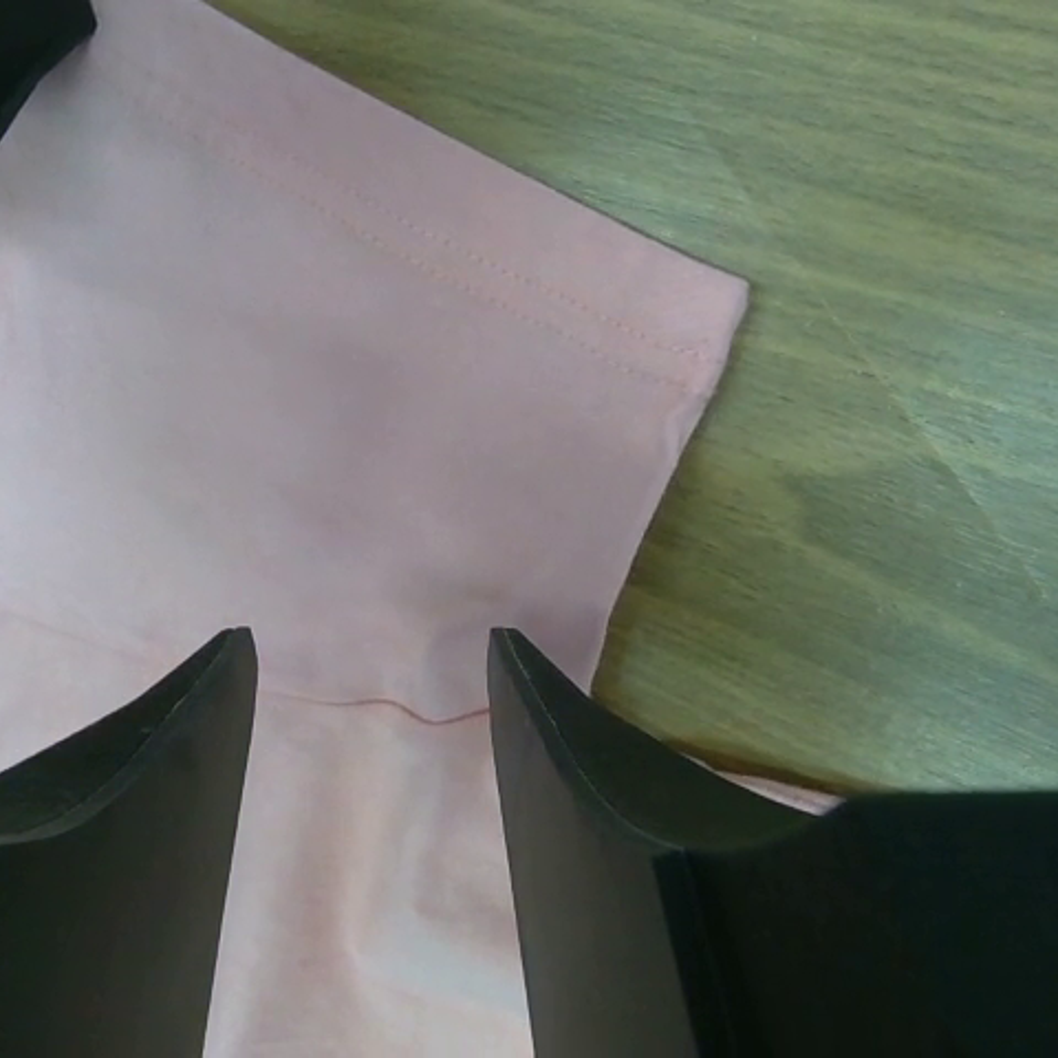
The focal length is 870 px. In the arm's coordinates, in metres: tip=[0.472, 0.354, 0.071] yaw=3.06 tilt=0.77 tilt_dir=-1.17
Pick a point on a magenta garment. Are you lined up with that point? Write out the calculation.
Magenta garment: pixel (292, 373)
Going straight down, the gripper lands at: (466, 580)
Error right in the image ≈ -0.042 m
Error up in the image ≈ 0.045 m
Image right, in the arm's axes = (cos(yaw), sin(yaw)) = (cos(3.06), sin(3.06)) = (-0.997, 0.082)
Image up, in the arm's axes = (-sin(yaw), cos(yaw)) = (-0.082, -0.997)
Move = error right * image right + error up * image up = -0.042 * (-0.997, 0.082) + 0.045 * (-0.082, -0.997) = (0.038, -0.048) m
Target = tip + move = (0.472, 0.354) + (0.038, -0.048) = (0.510, 0.306) m
Distance to move = sqrt(0.038^2 + (-0.048)^2) = 0.061 m
Lined up (within 0.02 m)? 0.061 >= 0.02, so no
